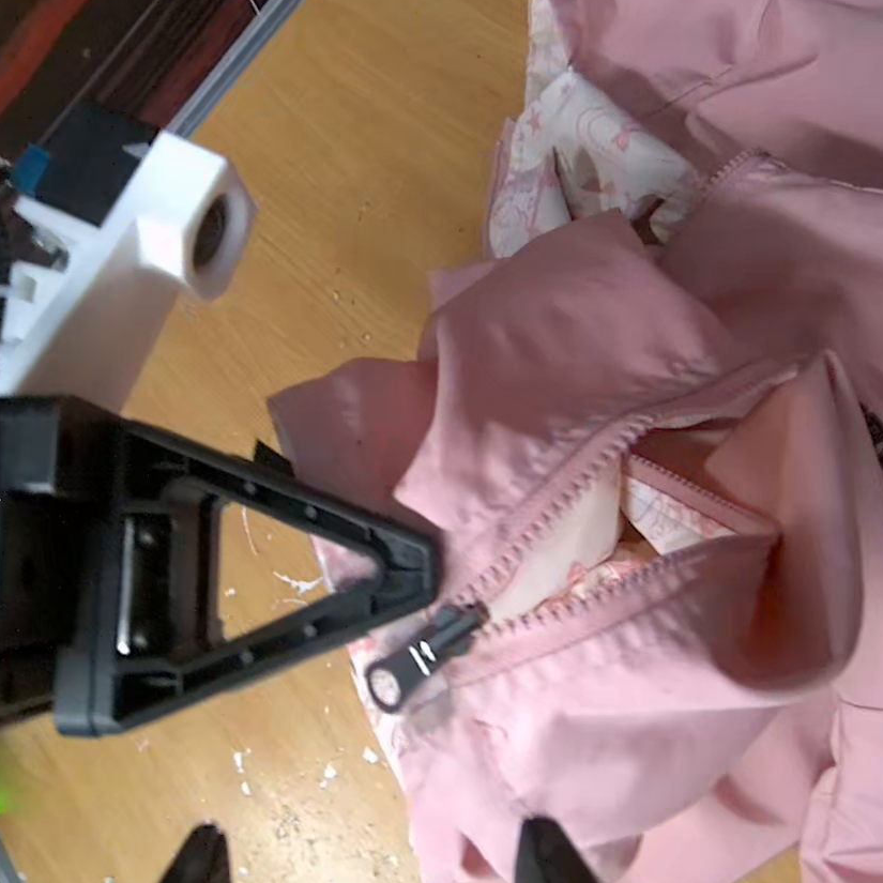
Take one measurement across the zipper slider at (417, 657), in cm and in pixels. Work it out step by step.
Actual span: about 3.2 cm
Edges: (373, 698), (476, 603)
Apparent span = sqrt((476 - 373)^2 + (698 - 603)^2) = 140 px
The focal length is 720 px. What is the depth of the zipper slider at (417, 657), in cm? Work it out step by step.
Distance from the camera = focal length * actual span / apparent span = 720 * 3.2 / 140 = 16.5 cm
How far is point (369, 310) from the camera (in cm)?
47.1
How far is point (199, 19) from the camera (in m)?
0.604
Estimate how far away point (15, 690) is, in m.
0.147
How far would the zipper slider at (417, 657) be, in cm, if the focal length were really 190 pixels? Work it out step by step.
Distance from the camera = focal length * actual span / apparent span = 190 * 3.2 / 140 = 4.3 cm
